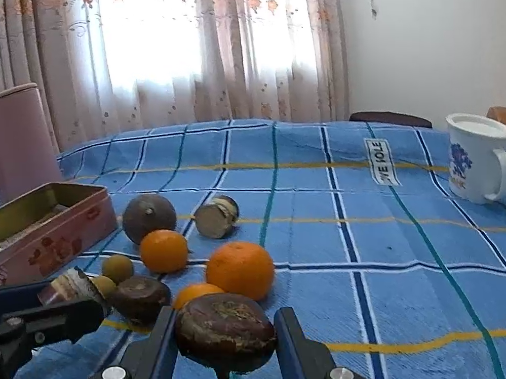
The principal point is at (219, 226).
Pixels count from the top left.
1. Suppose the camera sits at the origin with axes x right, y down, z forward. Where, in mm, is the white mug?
(307, -79, 271)
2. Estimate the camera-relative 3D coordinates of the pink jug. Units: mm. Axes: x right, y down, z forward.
(-379, -212, 429)
